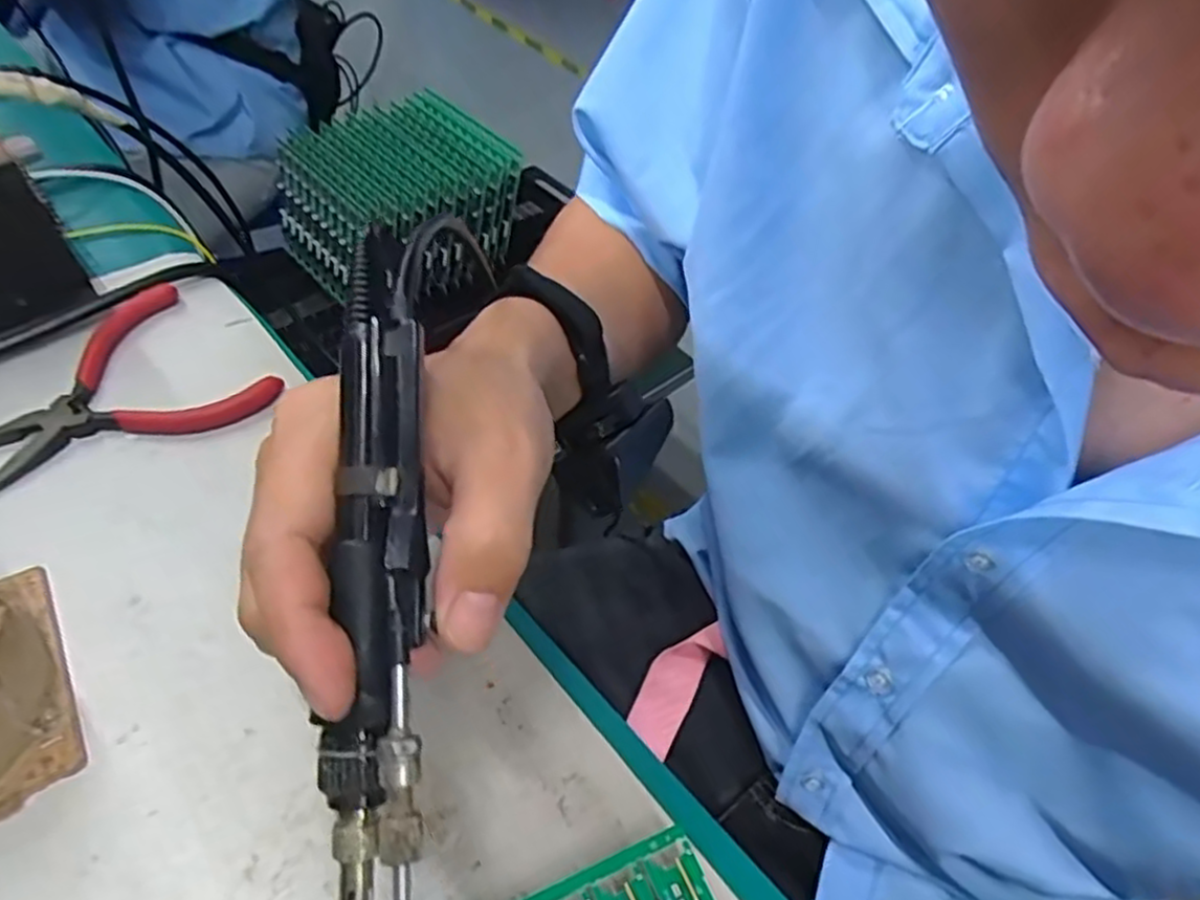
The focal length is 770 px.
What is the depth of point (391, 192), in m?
0.74
